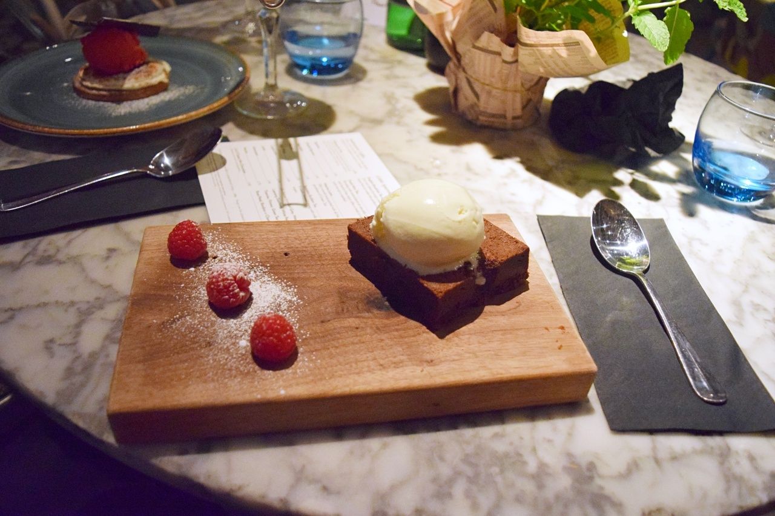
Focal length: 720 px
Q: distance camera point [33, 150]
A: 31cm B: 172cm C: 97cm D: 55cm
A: D: 55cm
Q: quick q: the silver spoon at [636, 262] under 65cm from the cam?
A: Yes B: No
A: A: Yes
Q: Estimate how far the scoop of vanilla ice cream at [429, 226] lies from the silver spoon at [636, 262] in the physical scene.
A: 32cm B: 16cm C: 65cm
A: B: 16cm
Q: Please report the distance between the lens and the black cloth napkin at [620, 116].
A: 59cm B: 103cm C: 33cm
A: A: 59cm
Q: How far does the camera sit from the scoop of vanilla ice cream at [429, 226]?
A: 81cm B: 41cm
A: B: 41cm
